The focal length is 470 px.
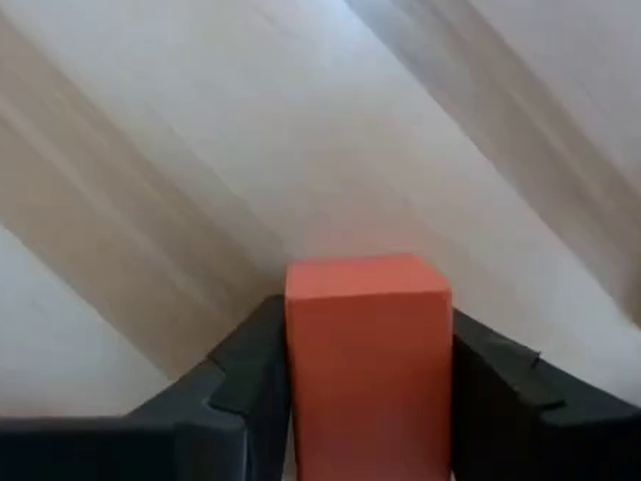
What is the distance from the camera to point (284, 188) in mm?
103

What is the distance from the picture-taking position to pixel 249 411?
62mm

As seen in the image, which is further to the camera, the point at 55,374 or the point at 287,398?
the point at 55,374

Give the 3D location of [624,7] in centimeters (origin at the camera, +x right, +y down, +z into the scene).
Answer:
(6.1, -4.7, 9.4)

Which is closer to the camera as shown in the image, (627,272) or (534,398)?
(534,398)

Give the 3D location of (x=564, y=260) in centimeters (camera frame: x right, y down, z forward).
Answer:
(5.4, 0.5, 10.4)

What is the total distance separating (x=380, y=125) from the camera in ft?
0.327

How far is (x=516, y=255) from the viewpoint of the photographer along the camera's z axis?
104mm

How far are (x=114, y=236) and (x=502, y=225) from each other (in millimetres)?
87

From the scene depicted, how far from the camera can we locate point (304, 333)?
0.080 meters

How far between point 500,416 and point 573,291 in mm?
52

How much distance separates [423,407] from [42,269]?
9.0 centimetres

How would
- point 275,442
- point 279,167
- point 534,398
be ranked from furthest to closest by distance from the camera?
point 279,167, point 275,442, point 534,398

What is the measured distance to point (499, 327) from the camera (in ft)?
0.354

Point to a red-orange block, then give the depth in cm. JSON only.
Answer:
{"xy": [367, 355], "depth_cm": 8.1}

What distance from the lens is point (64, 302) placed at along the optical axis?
0.358 feet

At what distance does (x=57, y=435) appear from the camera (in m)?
0.034
